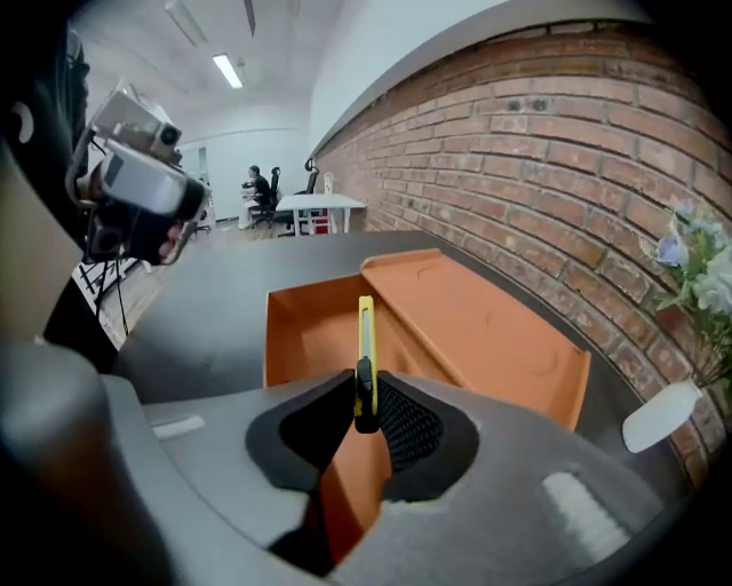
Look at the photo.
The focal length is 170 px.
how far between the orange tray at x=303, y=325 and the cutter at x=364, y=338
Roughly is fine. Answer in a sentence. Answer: The actual distance between the orange tray at x=303, y=325 and the cutter at x=364, y=338 is close to 12 cm.
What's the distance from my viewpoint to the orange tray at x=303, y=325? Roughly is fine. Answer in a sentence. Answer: The orange tray at x=303, y=325 is at a depth of 21 cm.
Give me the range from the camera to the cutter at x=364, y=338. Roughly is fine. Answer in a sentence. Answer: Along the camera's viewing axis, the cutter at x=364, y=338 is 13 cm out.
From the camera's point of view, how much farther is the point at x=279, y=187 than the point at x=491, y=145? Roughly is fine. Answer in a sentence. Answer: The front-to-back separation from the point at x=491, y=145 back to the point at x=279, y=187 is 298 cm.
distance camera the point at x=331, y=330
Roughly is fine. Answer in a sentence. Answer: Seen from the camera, the point at x=331, y=330 lies at a depth of 21 cm.
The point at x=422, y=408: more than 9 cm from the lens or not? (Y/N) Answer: N
